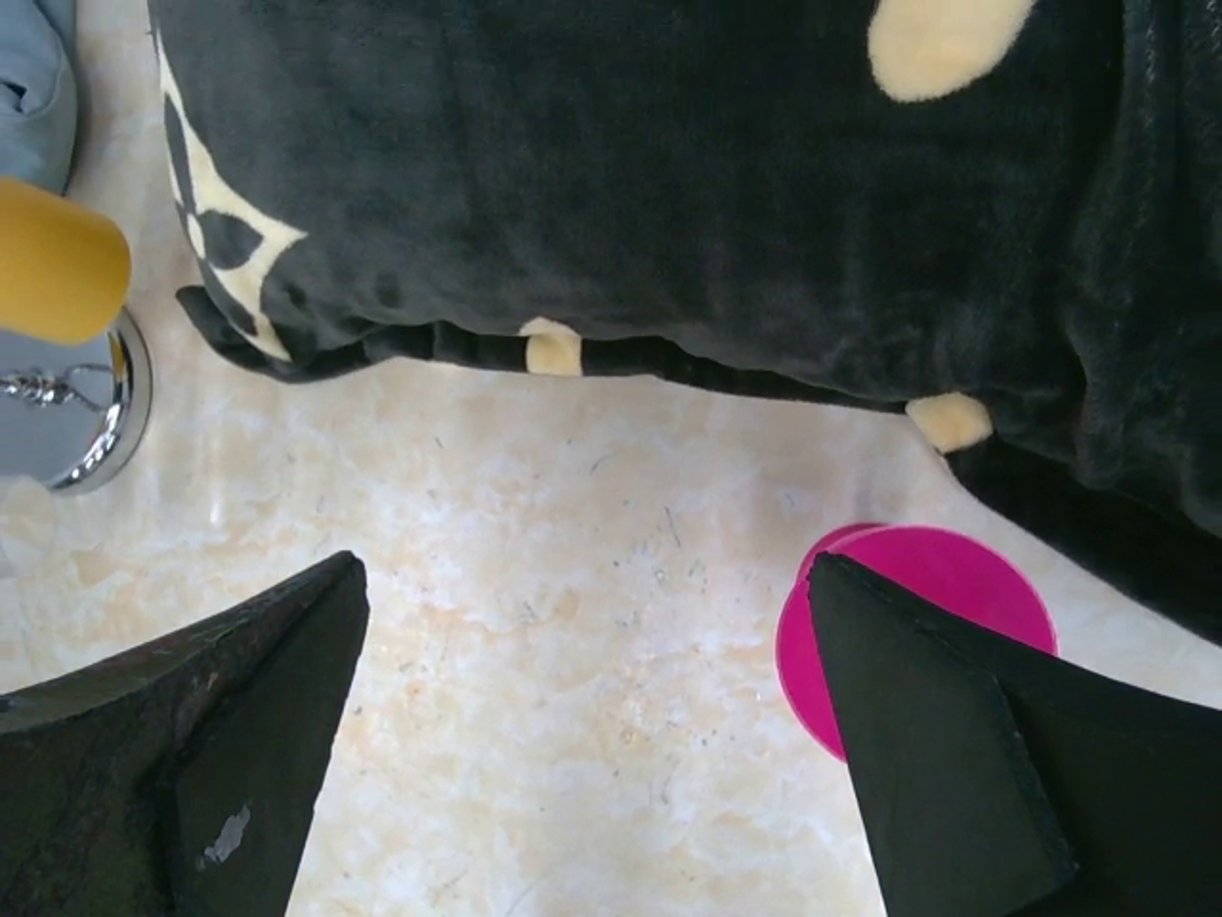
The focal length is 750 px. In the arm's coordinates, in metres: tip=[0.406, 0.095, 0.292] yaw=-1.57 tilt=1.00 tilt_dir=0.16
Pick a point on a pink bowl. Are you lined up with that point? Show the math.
Pink bowl: pixel (940, 564)
Where the gripper would land if lowered vertically: (717, 551)
Error right in the picture ≈ 0.086 m
Error up in the picture ≈ -0.002 m
Picture right, in the arm's axes = (cos(yaw), sin(yaw)) = (cos(-1.57), sin(-1.57)) = (0.001, -1.000)
Picture up, in the arm's axes = (-sin(yaw), cos(yaw)) = (1.000, 0.001)
Move = error right × picture right + error up × picture up = 0.086 × (0.001, -1.000) + (-0.002) × (1.000, 0.001) = (-0.002, -0.086) m
Target = tip + move = (0.406, 0.095) + (-0.002, -0.086) = (0.404, 0.009) m
Length of the move = √((-0.002)² + (-0.086)²) = 0.086 m
Lined up (within 0.02 m)? 0.086 ≥ 0.02, so no
